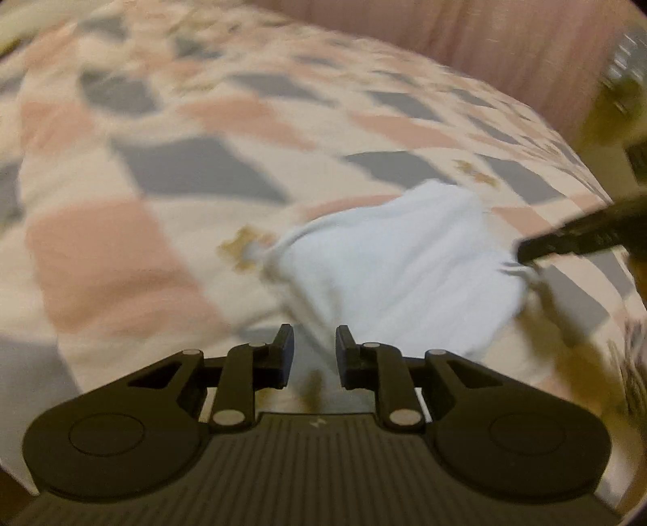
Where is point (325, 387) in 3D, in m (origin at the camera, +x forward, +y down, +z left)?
(0.191, 0.087, -0.005)

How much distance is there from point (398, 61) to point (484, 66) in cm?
99.1

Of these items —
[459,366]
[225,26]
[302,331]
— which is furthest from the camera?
[225,26]

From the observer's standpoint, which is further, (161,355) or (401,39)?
(401,39)

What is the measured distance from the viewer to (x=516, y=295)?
0.250 m

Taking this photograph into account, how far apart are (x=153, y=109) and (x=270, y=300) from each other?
0.353m

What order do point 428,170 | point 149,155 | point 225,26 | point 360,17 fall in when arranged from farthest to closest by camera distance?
point 360,17, point 225,26, point 428,170, point 149,155

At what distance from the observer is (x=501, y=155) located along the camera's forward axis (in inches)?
19.81

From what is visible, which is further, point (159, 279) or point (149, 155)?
point (149, 155)

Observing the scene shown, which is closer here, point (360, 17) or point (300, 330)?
point (300, 330)

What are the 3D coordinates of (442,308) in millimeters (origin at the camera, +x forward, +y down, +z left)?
(224, 41, -99)

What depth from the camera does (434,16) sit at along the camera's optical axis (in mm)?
1183

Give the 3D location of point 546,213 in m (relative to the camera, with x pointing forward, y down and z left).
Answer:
(0.422, -0.080, -0.408)

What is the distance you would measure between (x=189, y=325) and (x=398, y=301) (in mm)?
153

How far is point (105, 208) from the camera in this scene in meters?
0.213

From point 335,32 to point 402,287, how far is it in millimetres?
1086

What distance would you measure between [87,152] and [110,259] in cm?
16.3

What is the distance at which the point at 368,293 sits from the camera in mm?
219

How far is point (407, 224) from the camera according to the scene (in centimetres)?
26.5

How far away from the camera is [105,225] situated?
0.205 meters

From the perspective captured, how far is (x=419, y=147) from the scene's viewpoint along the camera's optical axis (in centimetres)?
43.4

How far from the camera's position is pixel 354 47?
80.6 cm

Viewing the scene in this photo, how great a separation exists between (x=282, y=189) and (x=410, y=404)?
0.260 metres
